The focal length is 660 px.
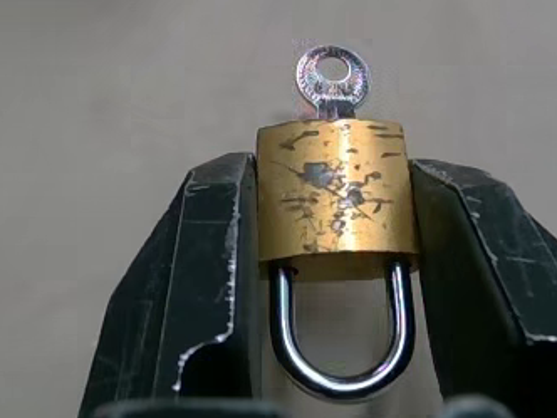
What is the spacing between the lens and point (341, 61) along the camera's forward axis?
118mm

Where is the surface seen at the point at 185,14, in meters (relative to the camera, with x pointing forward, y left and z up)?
(0.151, 0.022, 0.046)

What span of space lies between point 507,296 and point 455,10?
0.121 metres

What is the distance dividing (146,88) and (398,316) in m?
0.076

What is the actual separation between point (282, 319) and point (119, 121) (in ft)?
0.203

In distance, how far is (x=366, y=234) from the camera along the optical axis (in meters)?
0.093

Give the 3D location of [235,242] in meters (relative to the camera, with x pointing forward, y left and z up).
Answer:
(0.073, 0.005, -0.004)

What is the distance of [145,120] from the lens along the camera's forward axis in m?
0.135

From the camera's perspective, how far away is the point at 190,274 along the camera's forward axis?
69mm

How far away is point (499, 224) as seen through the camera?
75 millimetres

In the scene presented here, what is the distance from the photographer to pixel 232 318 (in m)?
0.065

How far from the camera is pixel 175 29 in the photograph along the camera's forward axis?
148 mm

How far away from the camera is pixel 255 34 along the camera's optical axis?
0.499 ft

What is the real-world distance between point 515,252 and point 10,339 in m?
0.081

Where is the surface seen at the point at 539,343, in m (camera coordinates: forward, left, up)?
(0.063, -0.025, -0.013)

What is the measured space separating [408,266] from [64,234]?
0.061m

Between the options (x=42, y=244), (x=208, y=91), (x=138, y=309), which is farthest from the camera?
(x=208, y=91)

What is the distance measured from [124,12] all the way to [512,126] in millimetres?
94

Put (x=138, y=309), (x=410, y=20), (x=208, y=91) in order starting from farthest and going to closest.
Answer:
(x=410, y=20) → (x=208, y=91) → (x=138, y=309)

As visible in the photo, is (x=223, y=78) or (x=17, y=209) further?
(x=223, y=78)

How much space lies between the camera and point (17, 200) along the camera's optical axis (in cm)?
12.1

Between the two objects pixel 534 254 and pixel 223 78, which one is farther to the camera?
pixel 223 78

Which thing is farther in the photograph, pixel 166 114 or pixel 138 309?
pixel 166 114
